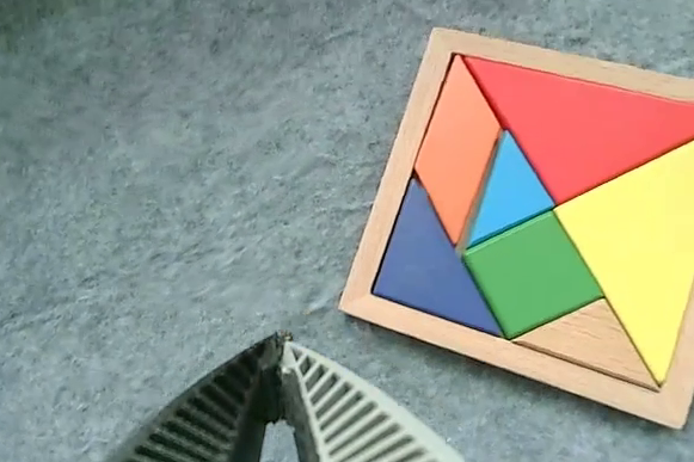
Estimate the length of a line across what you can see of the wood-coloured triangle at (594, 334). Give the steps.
True span ~ 2.3 cm
Opposite edges: (584, 365), (606, 302)
Span in the image = sqrt((606 - 584)**2 + (365 - 302)**2) = 67 px
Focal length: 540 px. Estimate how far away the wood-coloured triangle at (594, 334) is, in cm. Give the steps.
Depth = focal length * true span / span in the image = 540 * 2.3 / 67 = 18.5 cm
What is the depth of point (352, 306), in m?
0.204
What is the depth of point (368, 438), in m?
0.094
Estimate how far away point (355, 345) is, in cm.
21.0
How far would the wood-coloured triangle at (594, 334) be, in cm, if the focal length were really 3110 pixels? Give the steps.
Depth = focal length * true span / span in the image = 3110 * 2.3 / 67 = 106.8 cm
